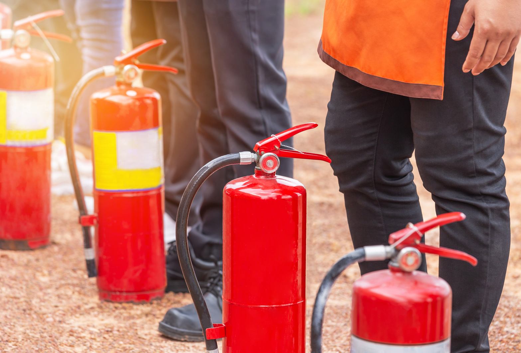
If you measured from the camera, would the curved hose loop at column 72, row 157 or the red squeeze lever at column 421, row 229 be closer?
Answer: red squeeze lever
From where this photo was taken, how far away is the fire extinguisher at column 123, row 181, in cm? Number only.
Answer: 198.9
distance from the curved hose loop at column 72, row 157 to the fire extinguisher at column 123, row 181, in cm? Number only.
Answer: 14.4
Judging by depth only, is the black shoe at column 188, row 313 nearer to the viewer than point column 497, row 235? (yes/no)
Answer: No
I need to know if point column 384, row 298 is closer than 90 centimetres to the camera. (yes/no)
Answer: No
